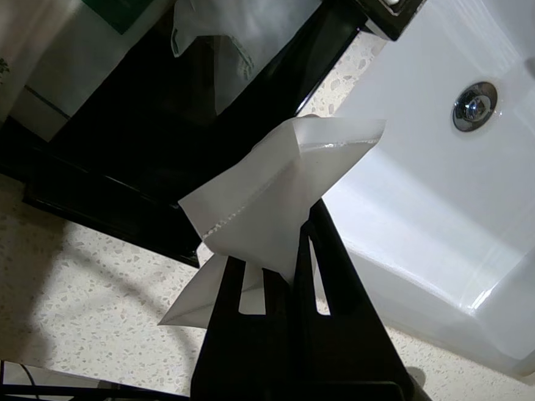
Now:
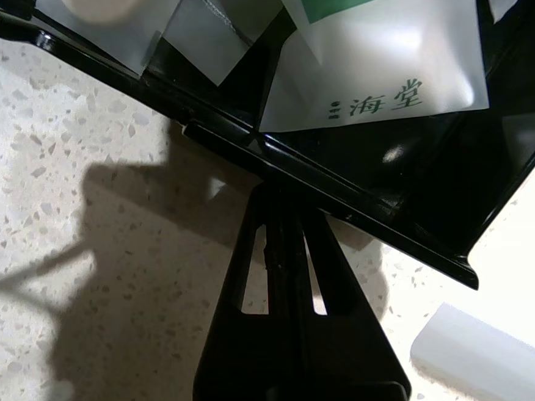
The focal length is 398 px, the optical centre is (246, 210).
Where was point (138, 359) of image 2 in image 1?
[34, 267]
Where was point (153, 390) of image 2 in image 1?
[48, 289]
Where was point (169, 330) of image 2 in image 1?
[58, 246]
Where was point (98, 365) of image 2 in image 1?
[0, 274]
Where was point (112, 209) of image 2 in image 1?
hidden
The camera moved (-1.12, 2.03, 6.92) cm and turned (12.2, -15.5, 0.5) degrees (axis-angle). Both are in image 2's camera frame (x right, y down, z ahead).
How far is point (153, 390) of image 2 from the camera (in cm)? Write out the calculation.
Match in image 1: (48, 289)
Lens distortion: small
Without the rotation = (48, 289) rotated by (-12.2, 15.5, -0.5) degrees = (162, 372)
Disparity in y = 372 − 390 = -18 px
Pixels from centre = 372 − 210 = 162 px
Depth = (focal length × move down − pixels from centre × move ahead) ÷ disparity = (398 × 2.03 − 162 × 6.92) ÷ (-18) = (807.94 − 1121.04) ÷ (-18) = -313.1 ÷ (-18) = 17.4 cm
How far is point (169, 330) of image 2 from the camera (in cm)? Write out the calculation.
Match in image 1: (58, 246)
Lens distortion: small
Without the rotation = (58, 246) rotated by (-12.2, 15.5, -0.5) degrees = (173, 329)
Disparity in x = 173 − 169 = 4 px, too small to triangulate
Depth by eye ≈ 16.9 cm
